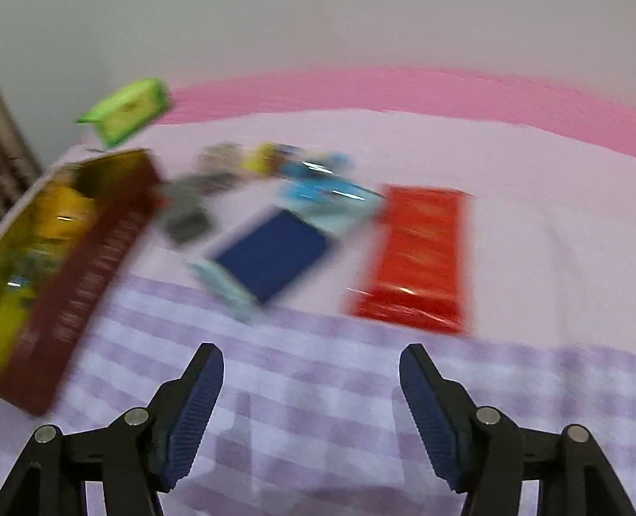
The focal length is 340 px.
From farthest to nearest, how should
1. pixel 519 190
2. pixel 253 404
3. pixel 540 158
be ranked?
pixel 540 158 > pixel 519 190 > pixel 253 404

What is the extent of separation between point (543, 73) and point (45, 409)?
2.118 feet

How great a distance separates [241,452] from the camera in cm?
13.6

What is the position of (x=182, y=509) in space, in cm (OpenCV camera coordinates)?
(-6.4, 12.0, 11.7)

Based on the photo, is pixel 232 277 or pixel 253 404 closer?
pixel 253 404

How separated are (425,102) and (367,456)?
0.35m

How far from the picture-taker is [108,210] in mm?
216

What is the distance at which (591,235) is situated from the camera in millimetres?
185

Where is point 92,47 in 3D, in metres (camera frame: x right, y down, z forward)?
(-0.454, -0.432, 0.465)

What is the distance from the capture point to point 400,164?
0.26m

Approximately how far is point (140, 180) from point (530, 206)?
1.017 feet

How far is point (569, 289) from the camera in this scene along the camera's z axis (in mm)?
162

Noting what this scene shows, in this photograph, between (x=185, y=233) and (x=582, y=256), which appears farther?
(x=185, y=233)

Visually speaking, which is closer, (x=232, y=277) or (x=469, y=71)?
(x=232, y=277)

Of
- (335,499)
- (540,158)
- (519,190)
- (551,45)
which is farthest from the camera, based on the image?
(551,45)

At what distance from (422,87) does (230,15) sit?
0.31 meters

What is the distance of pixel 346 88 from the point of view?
0.39 metres

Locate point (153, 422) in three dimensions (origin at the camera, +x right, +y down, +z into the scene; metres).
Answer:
(-0.040, 0.040, 0.068)

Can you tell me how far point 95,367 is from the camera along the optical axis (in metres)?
0.18

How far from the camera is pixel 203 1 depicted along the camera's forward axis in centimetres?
38.4

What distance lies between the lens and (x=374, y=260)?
0.19 meters

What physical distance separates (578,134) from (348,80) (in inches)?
11.77

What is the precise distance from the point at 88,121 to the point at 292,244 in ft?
1.37
